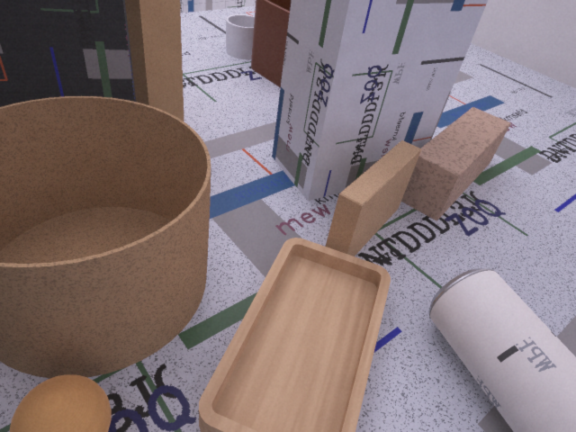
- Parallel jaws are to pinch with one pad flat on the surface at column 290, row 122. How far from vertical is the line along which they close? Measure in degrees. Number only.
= 90
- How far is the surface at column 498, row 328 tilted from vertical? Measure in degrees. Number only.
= 55
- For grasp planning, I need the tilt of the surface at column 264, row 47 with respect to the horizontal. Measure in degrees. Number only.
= 90
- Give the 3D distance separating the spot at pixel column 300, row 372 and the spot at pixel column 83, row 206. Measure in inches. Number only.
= 8.3
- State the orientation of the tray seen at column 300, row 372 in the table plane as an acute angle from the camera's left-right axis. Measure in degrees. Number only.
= 70
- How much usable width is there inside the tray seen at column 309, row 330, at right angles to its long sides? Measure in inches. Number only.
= 2.6
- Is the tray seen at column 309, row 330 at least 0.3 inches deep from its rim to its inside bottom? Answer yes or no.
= yes
